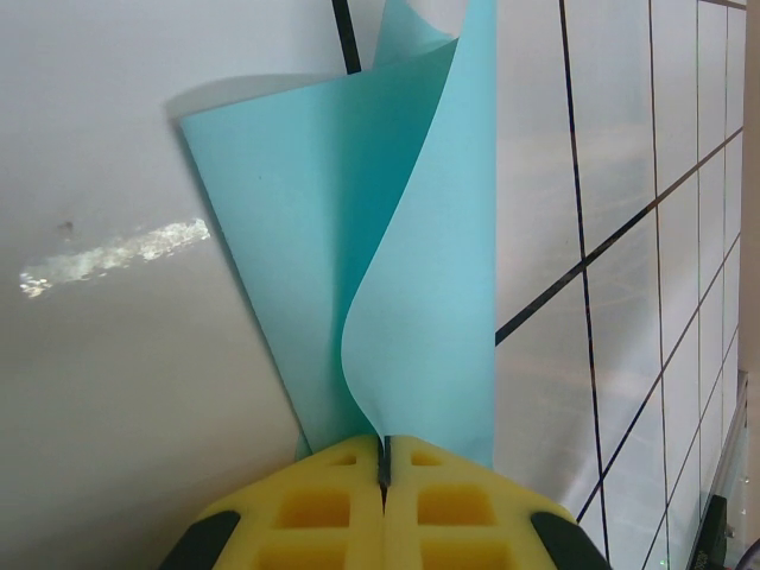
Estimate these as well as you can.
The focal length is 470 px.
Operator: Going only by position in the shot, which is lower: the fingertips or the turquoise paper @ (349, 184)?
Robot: the fingertips
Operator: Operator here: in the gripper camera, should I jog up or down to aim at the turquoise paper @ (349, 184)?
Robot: up
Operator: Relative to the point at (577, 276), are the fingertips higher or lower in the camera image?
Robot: lower
